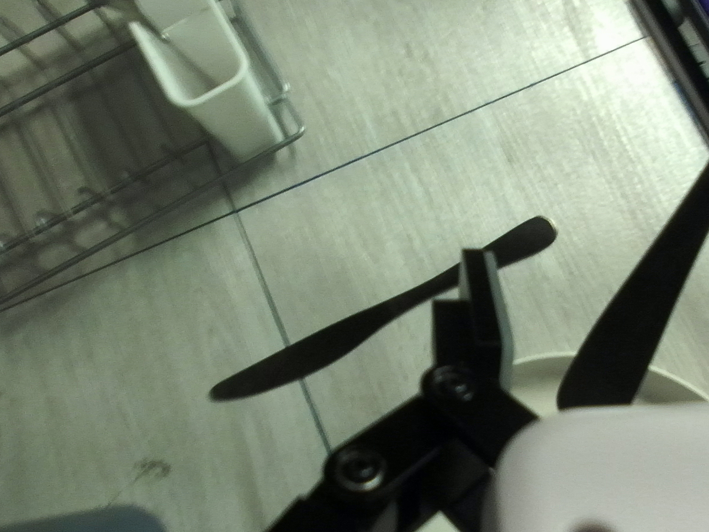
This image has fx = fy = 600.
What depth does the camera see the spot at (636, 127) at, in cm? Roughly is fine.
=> It's about 39 centimeters away.
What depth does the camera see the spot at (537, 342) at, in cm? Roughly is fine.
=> It's about 36 centimeters away.
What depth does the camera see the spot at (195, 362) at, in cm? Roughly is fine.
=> It's about 39 centimeters away.
